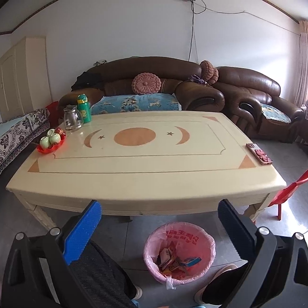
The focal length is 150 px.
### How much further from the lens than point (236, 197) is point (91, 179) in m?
0.069 meters.

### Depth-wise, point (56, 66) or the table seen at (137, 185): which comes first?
The table seen at (137, 185).

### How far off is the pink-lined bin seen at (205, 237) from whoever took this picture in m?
0.474 meters.

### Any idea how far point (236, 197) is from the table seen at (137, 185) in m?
0.337 meters.

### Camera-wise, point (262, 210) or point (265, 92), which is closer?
Point (262, 210).

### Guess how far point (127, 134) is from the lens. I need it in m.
0.752 meters.

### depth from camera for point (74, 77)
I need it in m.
1.973 meters.

